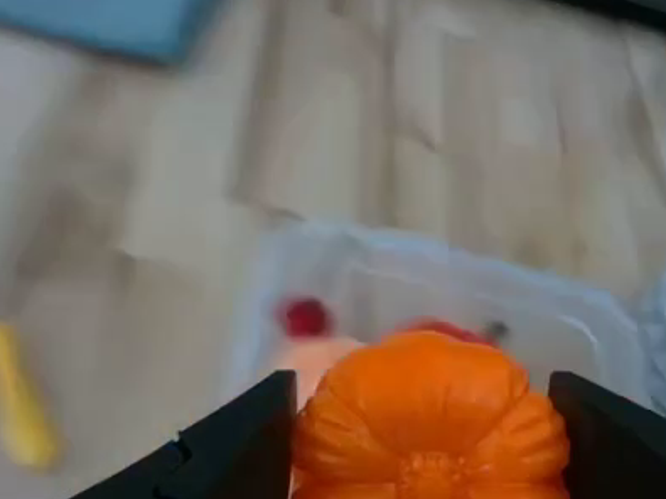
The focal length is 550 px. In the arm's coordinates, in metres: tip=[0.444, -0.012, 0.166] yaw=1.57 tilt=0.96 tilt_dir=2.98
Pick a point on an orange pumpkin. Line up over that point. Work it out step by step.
Orange pumpkin: pixel (432, 447)
Where the gripper would land: (422, 395)
Offset right in the picture ~ -0.003 m
Offset up in the picture ~ -0.015 m
Picture right, in the arm's axes = (cos(yaw), sin(yaw)) = (cos(1.57), sin(1.57)) = (0.001, 1.000)
Picture up, in the arm's axes = (-sin(yaw), cos(yaw)) = (-1.000, 0.001)
Move = offset right * picture right + offset up * picture up = -0.003 * (0.001, 1.000) + (-0.015) * (-1.000, 0.001) = (0.015, -0.003) m
Target = tip + move = (0.444, -0.012) + (0.015, -0.003) = (0.459, -0.015) m
Length of the move = sqrt(0.015**2 + (-0.003)**2) = 0.015 m
Lined up already (within 0.02 m)? 0.015 < 0.02, so yes
